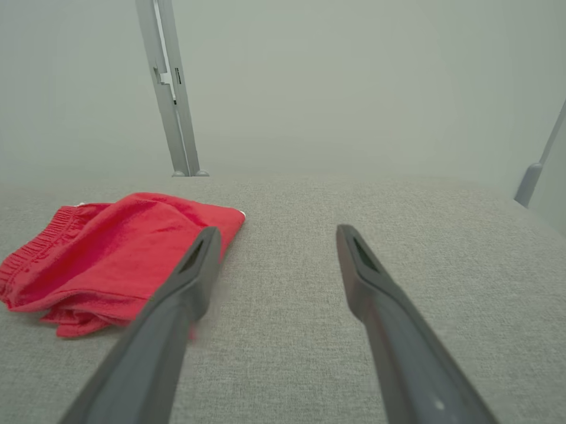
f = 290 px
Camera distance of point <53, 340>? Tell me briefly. About 8 inches from the camera.
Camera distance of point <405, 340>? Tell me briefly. About 3 inches from the camera.
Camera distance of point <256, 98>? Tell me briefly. About 28 inches from the camera.
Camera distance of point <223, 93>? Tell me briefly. About 28 inches from the camera.
